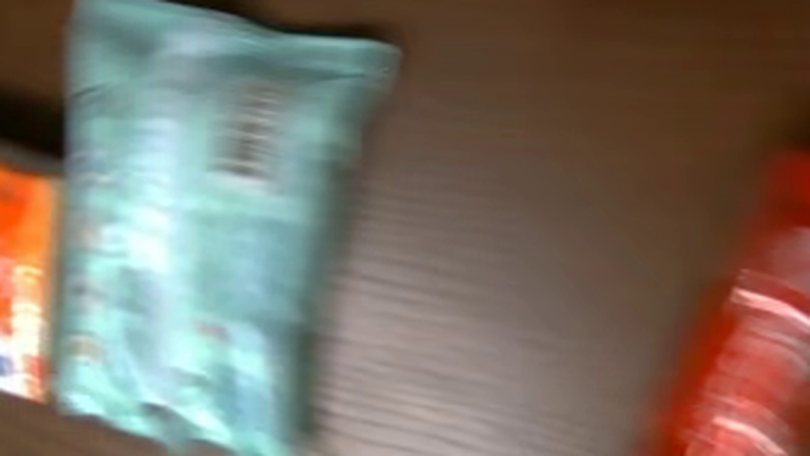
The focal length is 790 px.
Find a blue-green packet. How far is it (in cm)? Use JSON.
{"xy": [219, 107], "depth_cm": 20.6}
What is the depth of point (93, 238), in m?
0.23
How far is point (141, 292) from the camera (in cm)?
22.8
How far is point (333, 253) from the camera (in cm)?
23.1
